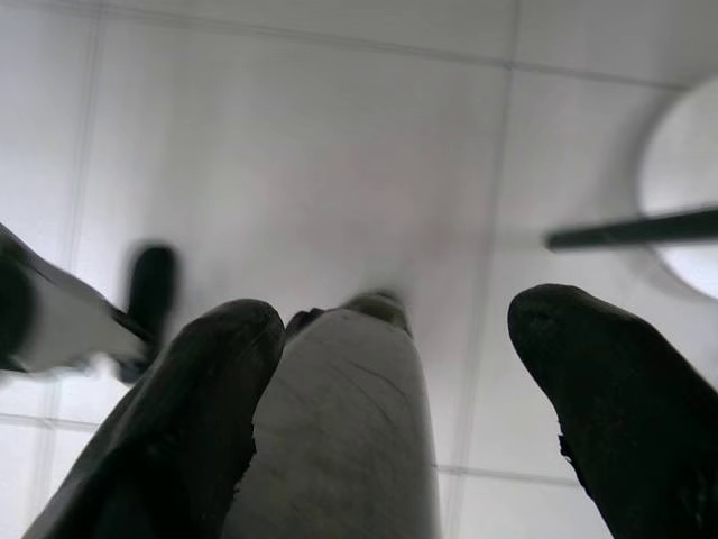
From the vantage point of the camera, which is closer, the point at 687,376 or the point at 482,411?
the point at 687,376

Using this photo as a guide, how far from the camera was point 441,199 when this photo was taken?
615mm

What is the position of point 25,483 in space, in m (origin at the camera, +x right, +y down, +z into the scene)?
(-0.451, 0.298, 0.615)

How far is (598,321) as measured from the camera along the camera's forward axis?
0.244 ft

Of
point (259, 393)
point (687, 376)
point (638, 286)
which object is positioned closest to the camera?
point (687, 376)

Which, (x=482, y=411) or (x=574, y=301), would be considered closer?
(x=574, y=301)

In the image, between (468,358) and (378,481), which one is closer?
(378,481)

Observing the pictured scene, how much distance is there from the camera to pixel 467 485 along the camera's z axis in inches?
23.93

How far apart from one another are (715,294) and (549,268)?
21.7cm

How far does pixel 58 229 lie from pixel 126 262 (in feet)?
0.316

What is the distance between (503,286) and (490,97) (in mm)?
255

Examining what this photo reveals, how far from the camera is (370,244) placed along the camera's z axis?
0.610 metres

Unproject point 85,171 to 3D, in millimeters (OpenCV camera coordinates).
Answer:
(-362, -121, 602)

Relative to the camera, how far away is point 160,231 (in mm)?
607

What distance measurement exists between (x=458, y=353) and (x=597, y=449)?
1.822 ft

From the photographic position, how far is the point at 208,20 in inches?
23.83

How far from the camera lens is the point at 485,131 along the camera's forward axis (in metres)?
0.614

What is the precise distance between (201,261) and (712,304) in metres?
0.688

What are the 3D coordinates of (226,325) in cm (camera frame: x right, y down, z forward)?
(-2.3, 1.1, 7.9)

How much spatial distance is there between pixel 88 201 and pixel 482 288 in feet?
1.769

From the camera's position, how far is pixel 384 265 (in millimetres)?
609

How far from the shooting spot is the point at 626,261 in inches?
24.05

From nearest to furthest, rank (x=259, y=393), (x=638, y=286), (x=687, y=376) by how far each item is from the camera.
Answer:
(x=687, y=376)
(x=259, y=393)
(x=638, y=286)
